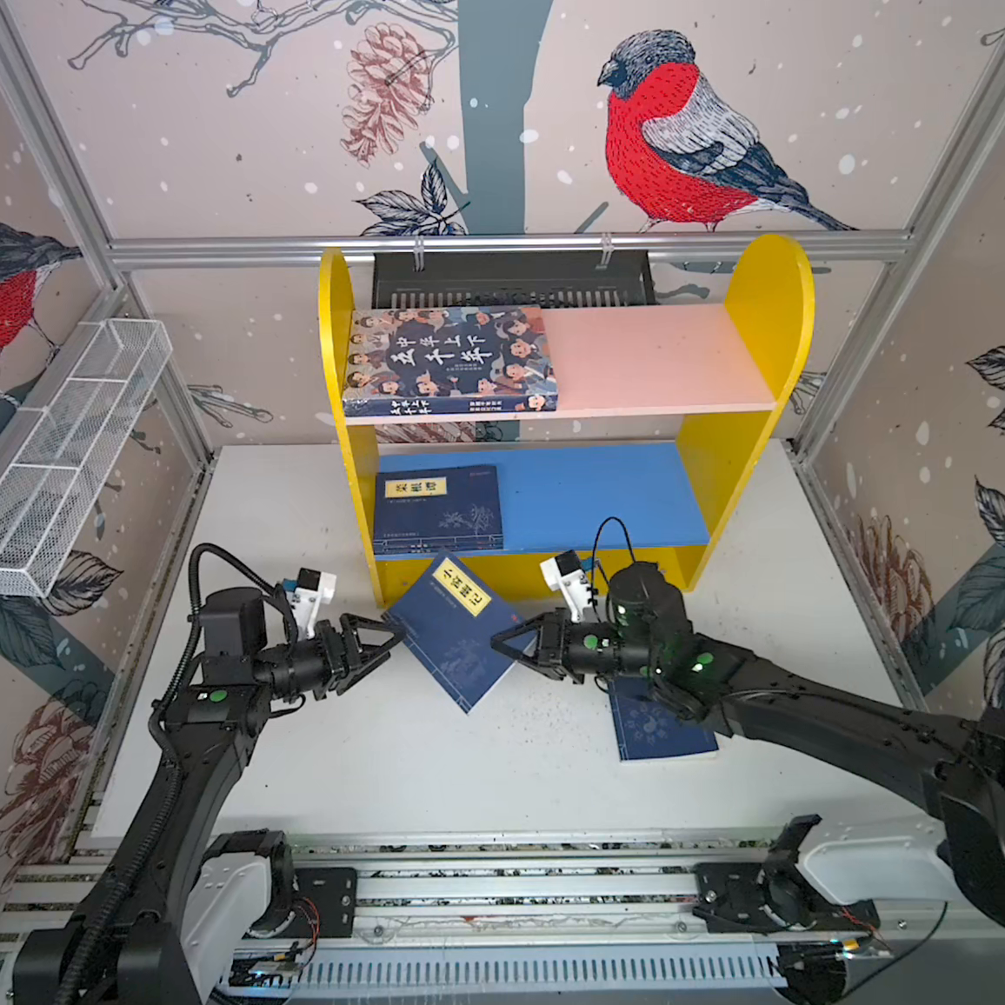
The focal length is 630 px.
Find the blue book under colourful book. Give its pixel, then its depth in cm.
(428, 510), 92.8 cm
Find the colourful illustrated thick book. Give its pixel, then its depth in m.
(404, 360), 0.723 m
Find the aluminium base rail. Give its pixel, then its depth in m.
(440, 921), 0.735 m
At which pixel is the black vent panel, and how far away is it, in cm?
(444, 280), 95.5 cm
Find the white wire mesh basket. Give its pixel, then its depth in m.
(13, 542), 0.706 m
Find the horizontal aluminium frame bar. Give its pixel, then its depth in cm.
(819, 242), 92.5 cm
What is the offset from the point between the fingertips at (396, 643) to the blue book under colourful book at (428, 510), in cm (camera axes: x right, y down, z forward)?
2.9, -16.1, 15.6
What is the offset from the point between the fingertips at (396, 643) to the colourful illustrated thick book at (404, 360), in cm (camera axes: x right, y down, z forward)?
1.6, -33.5, -5.0
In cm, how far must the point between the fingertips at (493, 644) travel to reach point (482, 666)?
2.9
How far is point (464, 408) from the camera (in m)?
0.687
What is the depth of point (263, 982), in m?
0.723
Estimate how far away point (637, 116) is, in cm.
84.0
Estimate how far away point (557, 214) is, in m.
0.940
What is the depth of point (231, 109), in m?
0.818
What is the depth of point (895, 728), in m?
0.486
